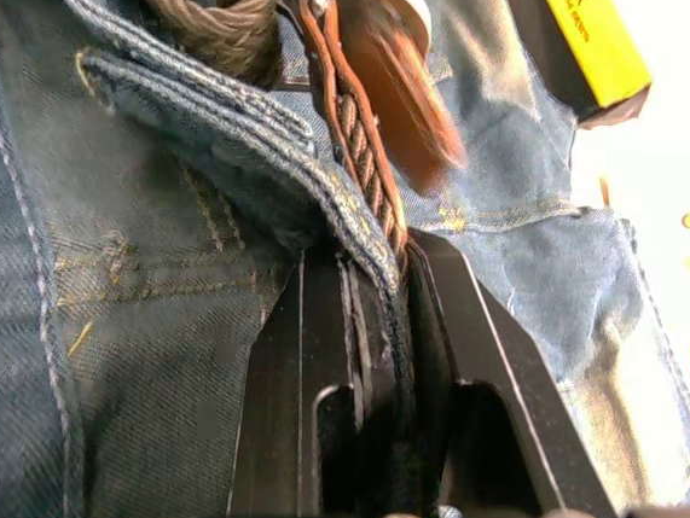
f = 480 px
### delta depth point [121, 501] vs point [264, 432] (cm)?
approximately 3.1 cm

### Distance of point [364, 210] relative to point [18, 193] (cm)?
approximately 7.2 cm

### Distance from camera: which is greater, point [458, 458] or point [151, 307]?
point [151, 307]

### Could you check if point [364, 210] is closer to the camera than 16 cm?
yes

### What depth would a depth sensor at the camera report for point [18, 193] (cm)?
approximately 9.6 cm

